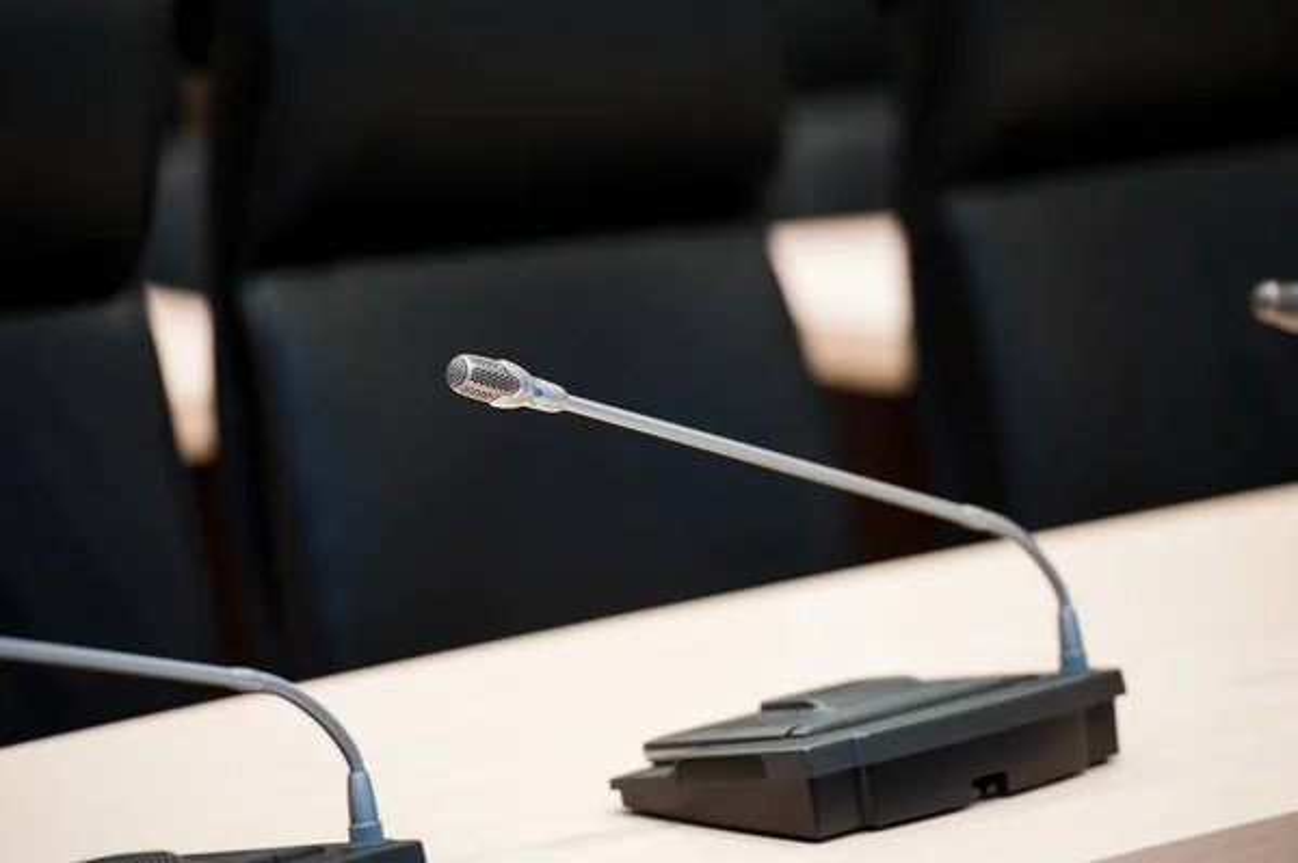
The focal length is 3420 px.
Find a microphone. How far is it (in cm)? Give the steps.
Position in the image: (855, 719)
Opposite edges: (446, 381), (1024, 790)
Span in the image = √((1024 - 446)² + (790 - 381)²) = 708 px
True span ≈ 33.6 cm
Depth = focal length × true span / span in the image = 3420 × 33.6 / 708 = 162.3 cm
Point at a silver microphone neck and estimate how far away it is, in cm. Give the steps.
Position in the image: (812, 474)
Opposite edges: (457, 357), (1071, 600)
Span in the image = √((1071 - 457)² + (600 - 357)²) = 660 px
True span ≈ 32.4 cm
Depth = focal length × true span / span in the image = 3420 × 32.4 / 660 = 167.9 cm
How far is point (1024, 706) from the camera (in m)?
1.657
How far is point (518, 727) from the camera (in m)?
1.899
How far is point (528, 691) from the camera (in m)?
1.986
